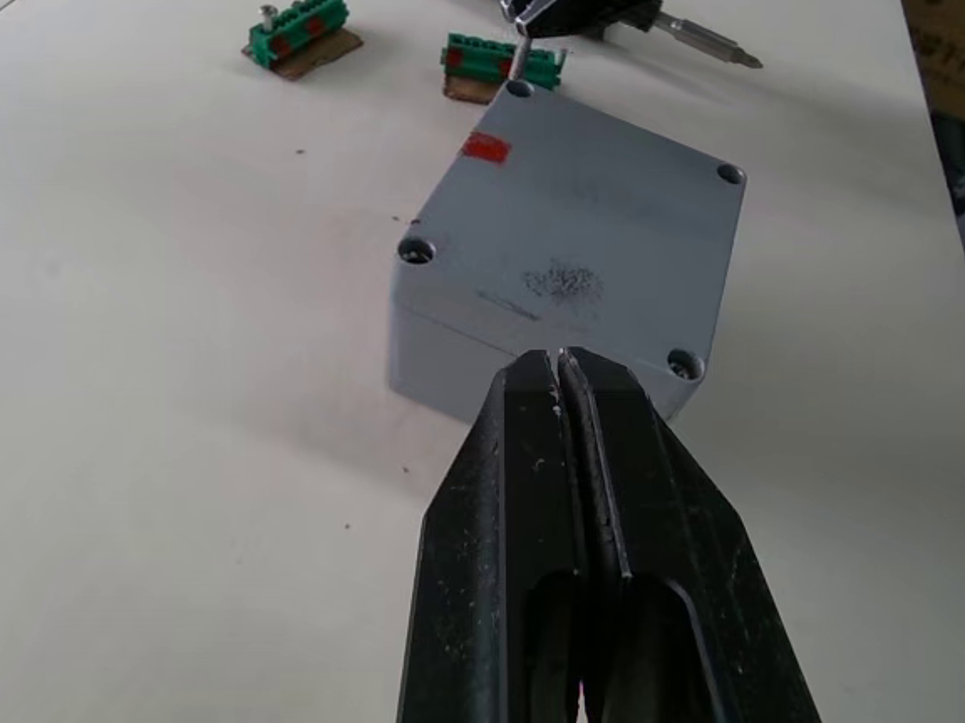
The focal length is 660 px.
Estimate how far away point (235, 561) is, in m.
0.153
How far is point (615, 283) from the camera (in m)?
0.147
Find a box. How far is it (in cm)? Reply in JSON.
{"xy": [567, 282], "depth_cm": 14.6}
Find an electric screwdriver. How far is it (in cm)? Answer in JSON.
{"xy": [699, 35], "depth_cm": 31.5}
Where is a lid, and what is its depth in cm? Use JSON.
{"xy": [600, 228], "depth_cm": 15.7}
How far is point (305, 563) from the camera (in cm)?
15.6
